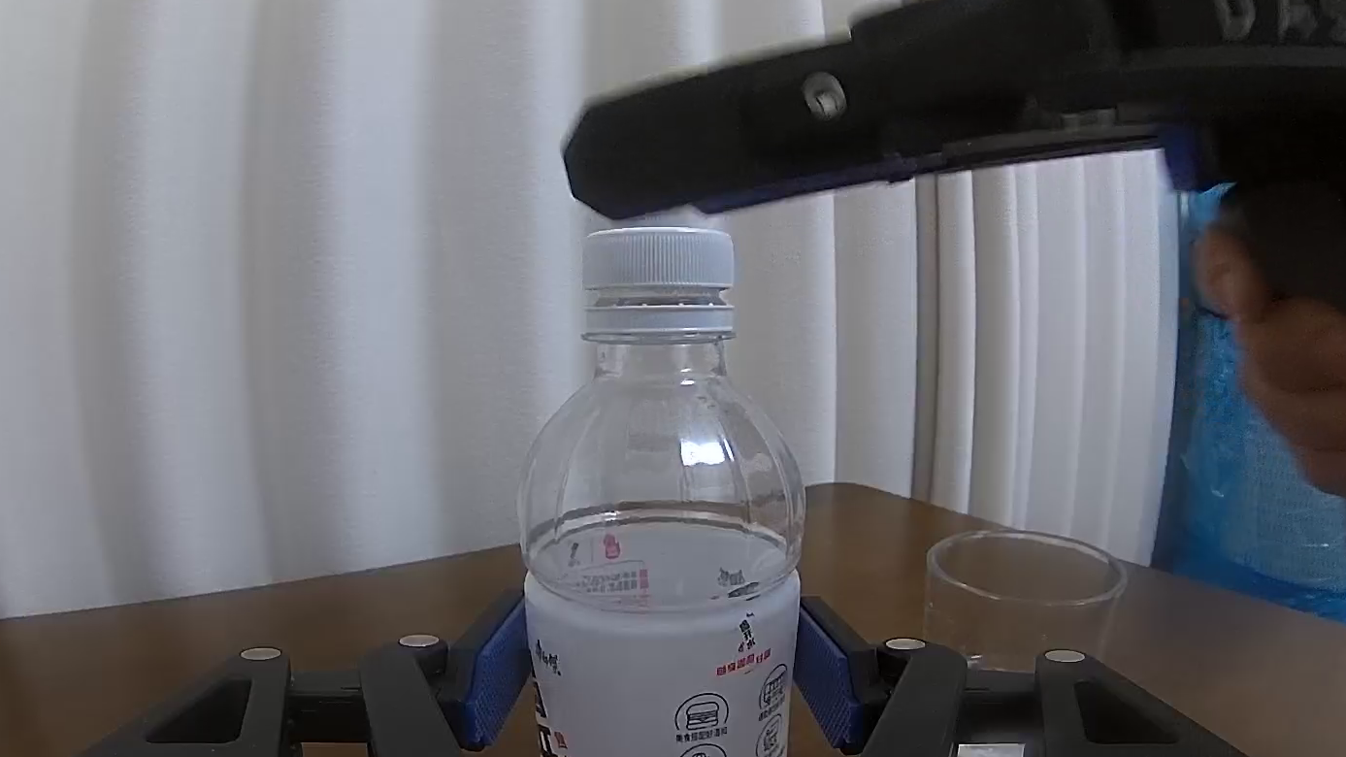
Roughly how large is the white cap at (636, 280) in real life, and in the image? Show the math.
Real size ≈ 2.4 cm
Edges: (583, 280), (733, 280)
Size in pixels = 733 - 583 = 150 px
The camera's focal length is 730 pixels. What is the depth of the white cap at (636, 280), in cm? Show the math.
Distance = focal length × real size / size in pixels = 730 × 2.4 / 150 = 11.7 cm
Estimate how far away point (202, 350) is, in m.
0.433
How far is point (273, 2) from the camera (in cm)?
41.1
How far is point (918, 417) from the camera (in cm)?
74.4
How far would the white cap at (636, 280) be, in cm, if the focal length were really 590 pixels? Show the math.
Distance = focal length × real size / size in pixels = 590 × 2.4 / 150 = 9.4 cm
